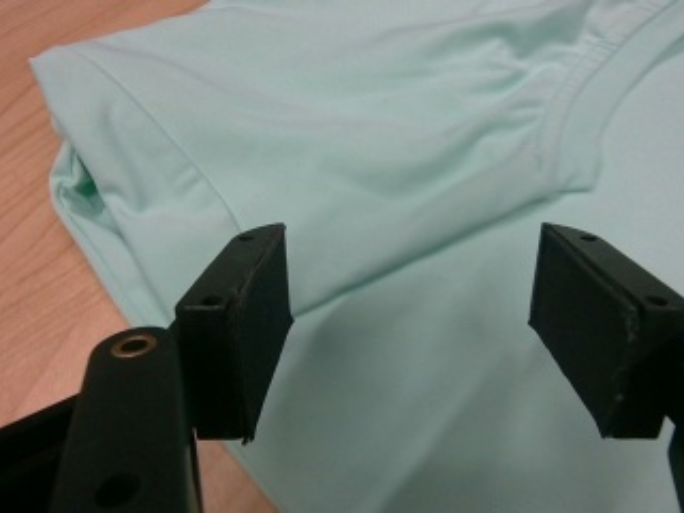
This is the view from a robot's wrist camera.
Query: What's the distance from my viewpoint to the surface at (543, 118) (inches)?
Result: It's about 5.3 inches away.
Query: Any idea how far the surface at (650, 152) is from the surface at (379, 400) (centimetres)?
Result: Approximately 11.2 centimetres.
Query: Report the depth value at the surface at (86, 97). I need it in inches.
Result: Somewhere near 6.2 inches.
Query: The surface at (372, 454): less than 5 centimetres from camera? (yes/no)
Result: No
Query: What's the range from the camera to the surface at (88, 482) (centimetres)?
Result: That's 4.9 centimetres.
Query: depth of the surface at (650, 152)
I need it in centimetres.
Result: It's 13.4 centimetres away.
